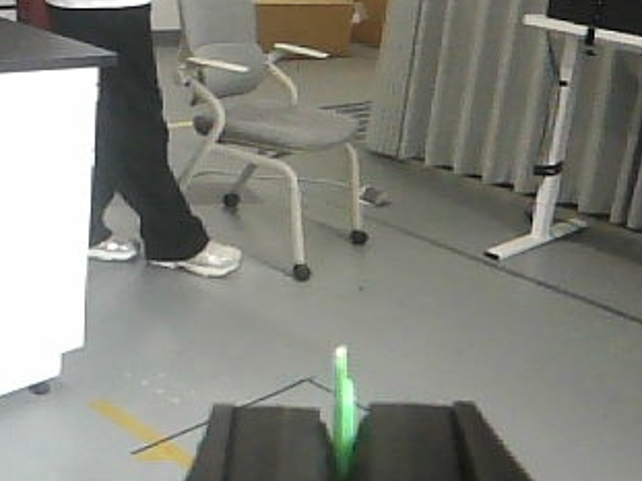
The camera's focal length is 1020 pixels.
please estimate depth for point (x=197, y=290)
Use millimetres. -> 2940 millimetres
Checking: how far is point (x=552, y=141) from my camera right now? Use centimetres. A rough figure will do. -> 358 centimetres
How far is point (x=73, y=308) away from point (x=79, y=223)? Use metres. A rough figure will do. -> 0.20 metres
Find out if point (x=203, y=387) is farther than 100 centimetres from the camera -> yes
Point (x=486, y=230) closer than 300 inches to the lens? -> yes
